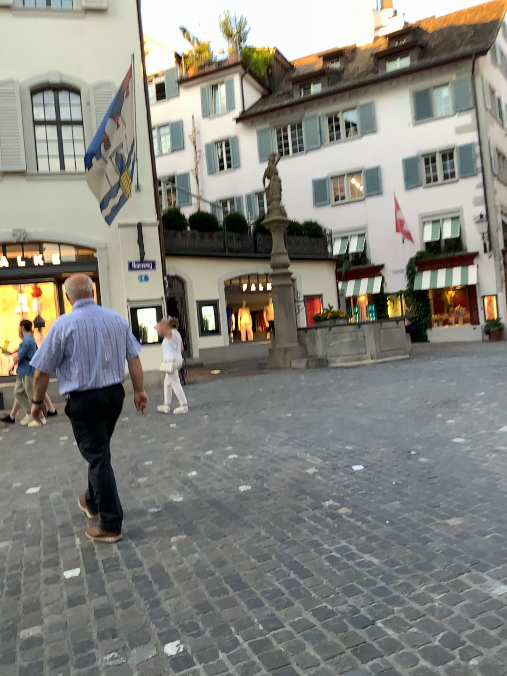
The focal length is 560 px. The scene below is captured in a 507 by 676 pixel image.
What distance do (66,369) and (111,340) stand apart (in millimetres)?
327

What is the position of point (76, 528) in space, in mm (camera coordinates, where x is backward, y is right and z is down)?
(-3840, -1199, 1348)

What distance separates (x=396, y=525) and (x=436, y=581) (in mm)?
677

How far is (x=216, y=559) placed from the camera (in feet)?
10.2

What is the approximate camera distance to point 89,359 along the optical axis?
11.6ft

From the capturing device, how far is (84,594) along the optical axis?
2857 millimetres

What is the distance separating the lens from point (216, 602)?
2.67 meters

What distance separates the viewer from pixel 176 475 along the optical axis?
480cm

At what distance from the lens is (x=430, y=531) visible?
324 centimetres

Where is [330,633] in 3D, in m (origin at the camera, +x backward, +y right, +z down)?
(-2.36, 0.33, 1.27)

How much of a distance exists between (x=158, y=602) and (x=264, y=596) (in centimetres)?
51

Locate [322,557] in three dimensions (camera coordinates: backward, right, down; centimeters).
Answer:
(-303, 38, 122)

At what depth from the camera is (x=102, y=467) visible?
11.6 feet

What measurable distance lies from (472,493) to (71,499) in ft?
9.90

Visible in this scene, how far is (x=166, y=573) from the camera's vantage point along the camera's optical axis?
301cm

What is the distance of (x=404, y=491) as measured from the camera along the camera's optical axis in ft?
12.9
